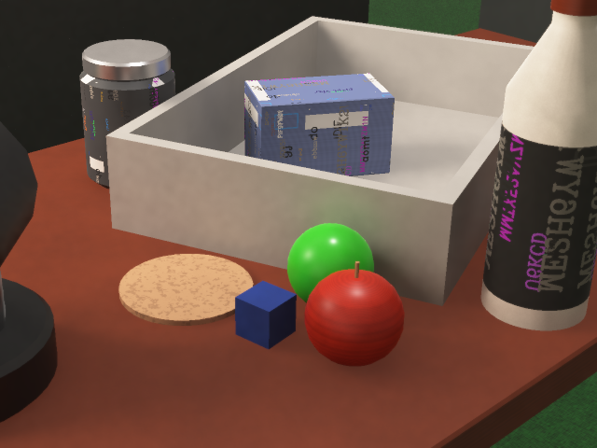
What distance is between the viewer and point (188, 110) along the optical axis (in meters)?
0.811

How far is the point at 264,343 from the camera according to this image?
619 mm

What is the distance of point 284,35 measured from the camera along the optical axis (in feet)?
3.201

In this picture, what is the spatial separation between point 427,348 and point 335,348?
2.88 inches

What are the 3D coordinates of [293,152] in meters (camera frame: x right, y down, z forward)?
(-0.004, -0.059, 0.828)

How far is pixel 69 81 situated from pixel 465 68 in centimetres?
44.9

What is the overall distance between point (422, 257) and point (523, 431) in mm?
1281

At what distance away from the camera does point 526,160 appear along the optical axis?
60.2 cm

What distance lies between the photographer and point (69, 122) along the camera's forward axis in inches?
45.47

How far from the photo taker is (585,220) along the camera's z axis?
0.614m

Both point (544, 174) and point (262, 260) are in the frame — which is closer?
point (544, 174)

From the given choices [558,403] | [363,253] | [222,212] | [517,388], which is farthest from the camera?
[558,403]

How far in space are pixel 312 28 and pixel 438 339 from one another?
0.477 m

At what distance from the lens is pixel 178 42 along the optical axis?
1.225 m

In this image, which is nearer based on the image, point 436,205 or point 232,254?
point 436,205

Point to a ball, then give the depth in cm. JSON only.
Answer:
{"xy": [326, 256], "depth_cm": 62.9}

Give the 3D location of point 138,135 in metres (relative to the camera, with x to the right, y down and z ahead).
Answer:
(-0.116, -0.064, 0.730)

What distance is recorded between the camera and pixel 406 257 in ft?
2.185

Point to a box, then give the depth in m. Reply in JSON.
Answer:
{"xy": [321, 123], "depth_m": 0.823}
